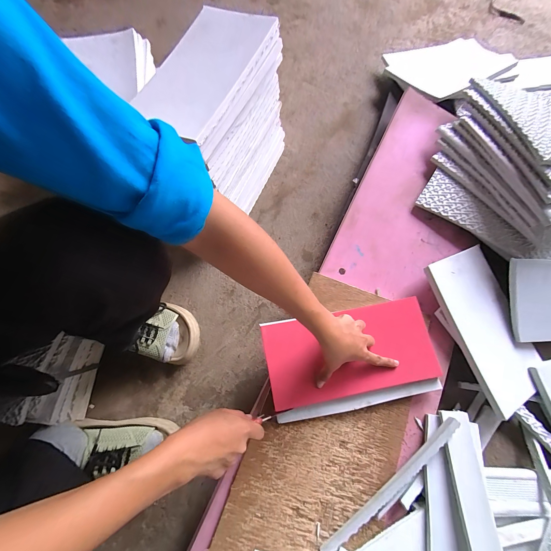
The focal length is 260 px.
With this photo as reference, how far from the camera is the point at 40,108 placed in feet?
0.41

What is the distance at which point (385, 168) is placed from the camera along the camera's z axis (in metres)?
0.56

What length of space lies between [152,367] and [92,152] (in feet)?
1.53

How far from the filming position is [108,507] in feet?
0.71

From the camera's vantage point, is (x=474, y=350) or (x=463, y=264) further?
(x=463, y=264)

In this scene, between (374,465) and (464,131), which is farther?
(464,131)

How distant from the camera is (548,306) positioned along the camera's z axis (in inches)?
18.81

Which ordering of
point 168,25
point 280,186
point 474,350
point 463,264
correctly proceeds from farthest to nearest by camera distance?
point 168,25
point 280,186
point 463,264
point 474,350

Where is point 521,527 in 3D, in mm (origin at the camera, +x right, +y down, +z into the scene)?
(362, 371, 380)

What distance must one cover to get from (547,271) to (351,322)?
1.353 feet

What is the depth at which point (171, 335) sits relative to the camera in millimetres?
491

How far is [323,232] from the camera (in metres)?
0.60

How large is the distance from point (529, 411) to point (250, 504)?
0.49m

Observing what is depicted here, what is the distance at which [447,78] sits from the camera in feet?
2.71

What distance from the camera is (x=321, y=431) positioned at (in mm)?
412

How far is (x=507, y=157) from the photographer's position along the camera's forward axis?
0.48 m

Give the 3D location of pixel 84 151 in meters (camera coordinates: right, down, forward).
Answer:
(-0.106, -0.069, 0.143)

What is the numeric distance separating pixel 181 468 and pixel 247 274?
0.682 ft

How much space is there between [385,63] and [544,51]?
0.51 m

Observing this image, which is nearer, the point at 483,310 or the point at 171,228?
the point at 171,228

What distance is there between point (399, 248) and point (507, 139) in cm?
27.8

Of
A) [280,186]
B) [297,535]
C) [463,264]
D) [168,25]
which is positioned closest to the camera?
[297,535]

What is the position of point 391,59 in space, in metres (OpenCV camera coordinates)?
(0.349, -0.648, 0.773)
